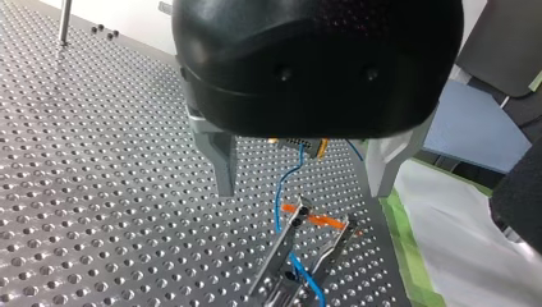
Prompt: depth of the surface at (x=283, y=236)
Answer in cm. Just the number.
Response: 18.2

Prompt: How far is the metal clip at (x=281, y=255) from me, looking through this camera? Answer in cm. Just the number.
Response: 18.8

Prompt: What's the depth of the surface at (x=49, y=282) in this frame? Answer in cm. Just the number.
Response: 27.7

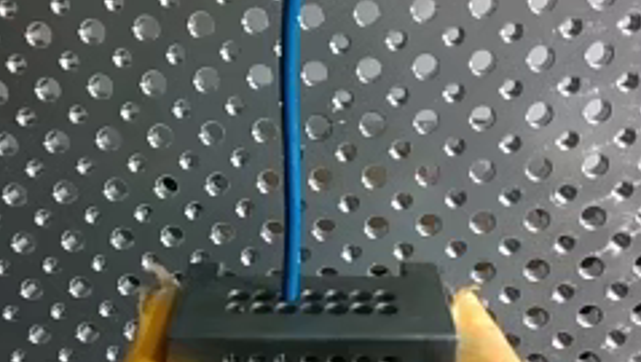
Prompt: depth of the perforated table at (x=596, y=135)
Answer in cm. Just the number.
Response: 29.7

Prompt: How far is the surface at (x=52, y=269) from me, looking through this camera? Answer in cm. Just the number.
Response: 32.2

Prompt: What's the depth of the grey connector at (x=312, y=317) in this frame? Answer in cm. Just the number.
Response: 11.7

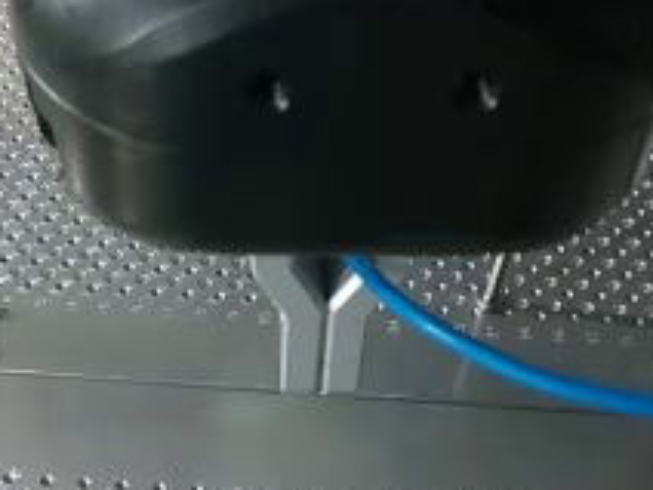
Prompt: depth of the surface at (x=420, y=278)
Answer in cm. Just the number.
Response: 60.7

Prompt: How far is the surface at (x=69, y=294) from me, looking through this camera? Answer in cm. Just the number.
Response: 57.4

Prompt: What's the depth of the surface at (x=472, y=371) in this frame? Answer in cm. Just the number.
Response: 55.7

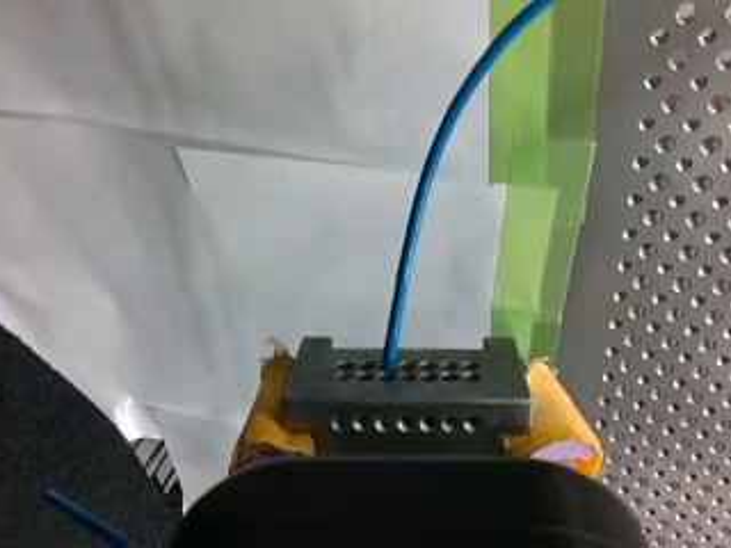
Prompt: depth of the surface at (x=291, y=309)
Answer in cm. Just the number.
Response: 45.9

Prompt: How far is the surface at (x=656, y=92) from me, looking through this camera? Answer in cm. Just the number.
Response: 31.4

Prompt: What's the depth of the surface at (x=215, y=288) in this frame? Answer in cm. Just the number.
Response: 46.8

